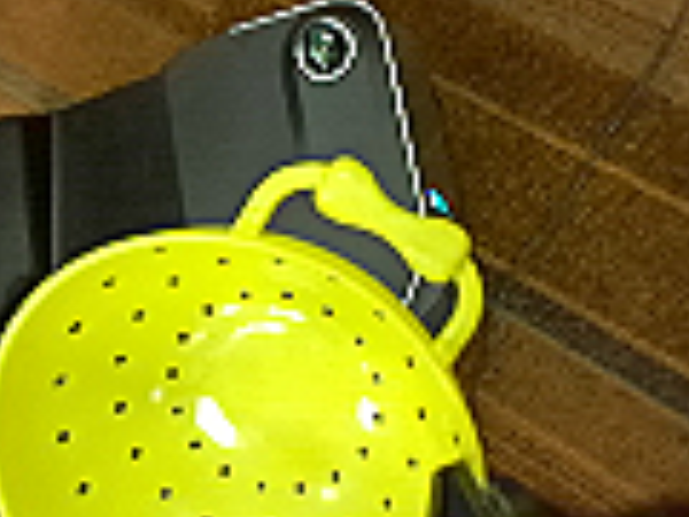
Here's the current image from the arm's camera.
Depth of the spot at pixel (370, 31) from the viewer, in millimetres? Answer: about 436 mm
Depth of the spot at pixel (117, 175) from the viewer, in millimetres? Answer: about 588 mm
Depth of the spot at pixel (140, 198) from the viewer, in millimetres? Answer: about 574 mm
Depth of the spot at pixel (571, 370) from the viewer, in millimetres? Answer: about 669 mm
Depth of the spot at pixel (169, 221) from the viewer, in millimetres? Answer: about 556 mm
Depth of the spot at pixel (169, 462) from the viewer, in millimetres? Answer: about 158 mm
